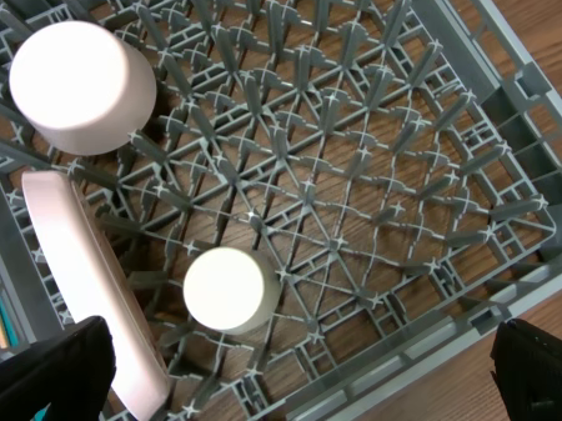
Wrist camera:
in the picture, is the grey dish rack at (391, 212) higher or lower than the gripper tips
higher
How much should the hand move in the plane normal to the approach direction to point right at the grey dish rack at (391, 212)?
right by 7.8 cm and down by 9.8 cm
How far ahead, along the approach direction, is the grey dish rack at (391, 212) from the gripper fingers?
approx. 25.8 cm
